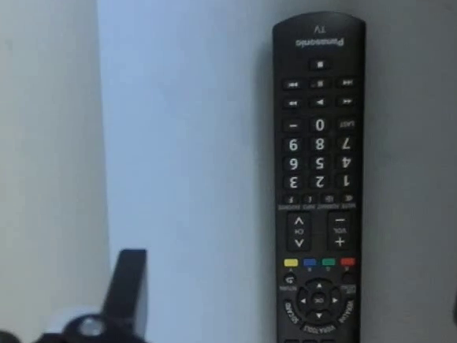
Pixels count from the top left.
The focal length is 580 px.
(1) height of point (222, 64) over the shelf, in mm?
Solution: ~0 millimetres
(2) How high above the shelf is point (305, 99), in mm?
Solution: ~16 millimetres
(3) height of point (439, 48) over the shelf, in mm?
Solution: ~0 millimetres
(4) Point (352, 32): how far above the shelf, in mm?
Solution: ~17 millimetres
